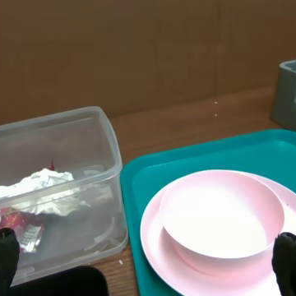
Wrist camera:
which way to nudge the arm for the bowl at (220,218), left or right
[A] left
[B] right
[B] right
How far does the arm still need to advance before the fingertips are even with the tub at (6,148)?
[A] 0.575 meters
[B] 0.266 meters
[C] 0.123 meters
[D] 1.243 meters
[B] 0.266 meters
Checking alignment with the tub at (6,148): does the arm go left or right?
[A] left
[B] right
[A] left
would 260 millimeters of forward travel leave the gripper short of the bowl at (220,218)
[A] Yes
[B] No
[B] No
